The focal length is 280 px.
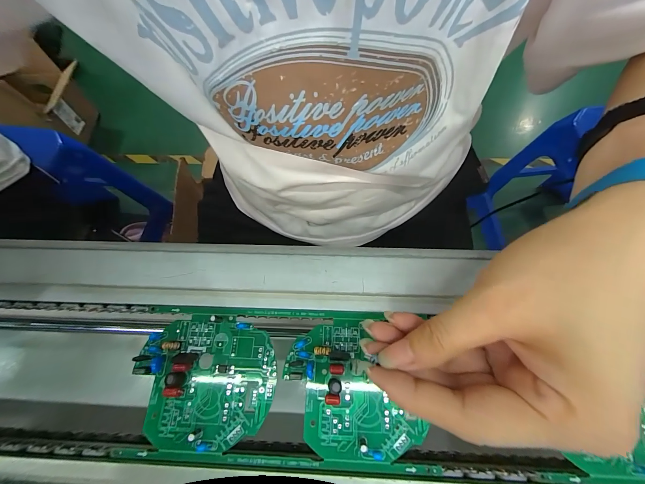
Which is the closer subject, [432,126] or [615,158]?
[615,158]

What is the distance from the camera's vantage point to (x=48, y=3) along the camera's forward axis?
0.17 metres

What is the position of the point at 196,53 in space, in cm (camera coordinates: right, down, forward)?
(-7.2, -10.8, 15.9)

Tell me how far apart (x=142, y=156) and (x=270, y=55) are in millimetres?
1276

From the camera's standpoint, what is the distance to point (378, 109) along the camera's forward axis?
18.3 cm

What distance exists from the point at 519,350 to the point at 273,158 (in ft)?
0.77

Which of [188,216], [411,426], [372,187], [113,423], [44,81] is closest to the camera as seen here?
[411,426]

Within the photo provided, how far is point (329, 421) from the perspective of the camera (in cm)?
17.9

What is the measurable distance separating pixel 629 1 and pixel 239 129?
24.4cm

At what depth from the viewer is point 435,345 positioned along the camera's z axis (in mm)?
126

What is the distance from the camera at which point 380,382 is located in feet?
0.42

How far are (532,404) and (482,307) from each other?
1.44 inches

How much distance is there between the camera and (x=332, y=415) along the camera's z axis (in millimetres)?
180

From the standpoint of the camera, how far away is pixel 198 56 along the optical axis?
160mm

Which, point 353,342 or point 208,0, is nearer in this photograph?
point 208,0

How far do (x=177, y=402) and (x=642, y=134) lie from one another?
1.007 feet

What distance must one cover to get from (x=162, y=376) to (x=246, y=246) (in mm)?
107

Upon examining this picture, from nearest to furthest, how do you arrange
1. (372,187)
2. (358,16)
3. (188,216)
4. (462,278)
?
(358,16) < (462,278) < (372,187) < (188,216)

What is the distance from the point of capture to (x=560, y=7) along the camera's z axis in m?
0.16

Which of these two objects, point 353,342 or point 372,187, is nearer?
point 353,342

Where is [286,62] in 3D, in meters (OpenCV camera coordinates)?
(-0.021, -0.108, 0.166)

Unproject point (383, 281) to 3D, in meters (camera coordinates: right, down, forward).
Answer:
(0.045, 0.029, 0.204)

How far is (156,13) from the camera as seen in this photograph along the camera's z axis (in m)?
0.15
